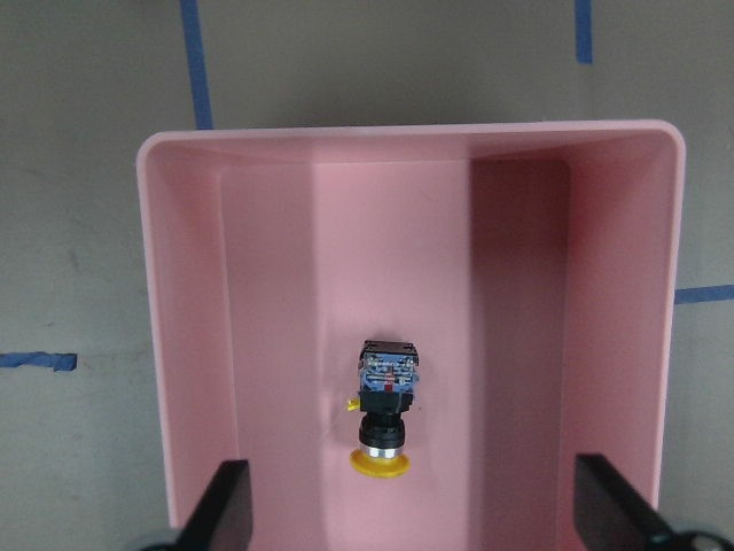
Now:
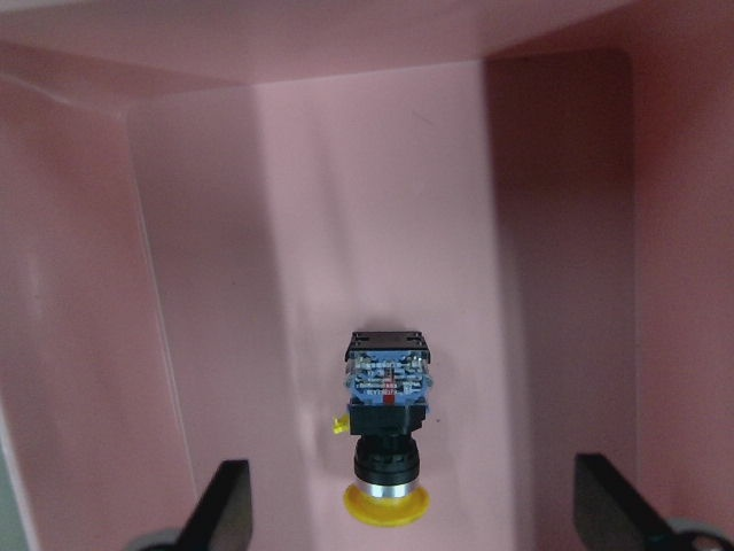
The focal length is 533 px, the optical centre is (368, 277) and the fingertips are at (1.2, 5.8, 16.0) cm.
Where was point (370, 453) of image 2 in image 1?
[372, 425]
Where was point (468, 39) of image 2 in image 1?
[461, 147]
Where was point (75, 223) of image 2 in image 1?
[195, 253]
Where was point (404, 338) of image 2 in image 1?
[401, 346]
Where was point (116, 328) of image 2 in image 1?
[208, 326]
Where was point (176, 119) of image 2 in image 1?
[254, 182]
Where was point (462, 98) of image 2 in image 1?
[454, 184]
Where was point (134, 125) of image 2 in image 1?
[226, 183]
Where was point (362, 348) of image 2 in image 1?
[373, 351]
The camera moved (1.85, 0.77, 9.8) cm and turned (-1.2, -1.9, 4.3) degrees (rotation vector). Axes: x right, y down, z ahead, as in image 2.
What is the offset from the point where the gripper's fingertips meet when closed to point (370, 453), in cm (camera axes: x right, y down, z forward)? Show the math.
Same point in image 1: (372, 425)
Lens distortion: small
With the camera's turn undone = (372, 425) rotated by (1.2, 1.9, -4.3) degrees = (400, 412)
Parallax in y = 412 − 453 = -41 px
Pixels from centre = 412 − 277 = 135 px
Depth = (focal length × move down − pixels from centre × move ahead) ÷ parallax = (533 × 0.77 − 135 × 9.8) ÷ (-41) = (410.41 − 1323) ÷ (-41) = -912.59 ÷ (-41) = 22.3 cm
Right of the camera = (x − centre x) × depth ÷ focal length = (370 − 368) × 22.3 ÷ 533 = 0.1 cm
Down from the camera = (y − centre y) × depth ÷ focal length = (453 − 277) × 22.3 ÷ 533 = 7.4 cm
Offset = (right, down, depth) − fingertips = (0.1, 7.4, 22.3) − (1.2, 5.8, 16.0) = (-1.1, 1.6, 6.3) cm
Between the fingers? no
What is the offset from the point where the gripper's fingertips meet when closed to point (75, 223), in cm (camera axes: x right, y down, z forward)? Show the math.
Same point in image 1: (195, 253)
Lens distortion: small
With the camera's turn undone = (195, 253) rotated by (1.2, 1.9, -4.3) degrees = (212, 254)
Parallax in x = 212 − 75 = 137 px
Pixels from centre = 212 − 368 = -156 px
Depth = (focal length × move right − pixels from centre × move ahead) ÷ parallax = (533 × 1.85 − (-156) × 9.8) ÷ 137 = (986.05 − (-1528.8)) ÷ 137 = 2514.85 ÷ 137 = 18.4 cm
Right of the camera = (x − centre x) × depth ÷ focal length = (75 − 368) × 18.4 ÷ 533 = -10.1 cm
Down from the camera = (y − centre y) × depth ÷ focal length = (223 − 277) × 18.4 ÷ 533 = -1.9 cm
Offset = (right, down, depth) − fingertips = (-10.1, -1.9, 18.4) − (1.2, 5.8, 16.0) = (-11.3, -7.7, 2.4) cm
Between the fingers? no
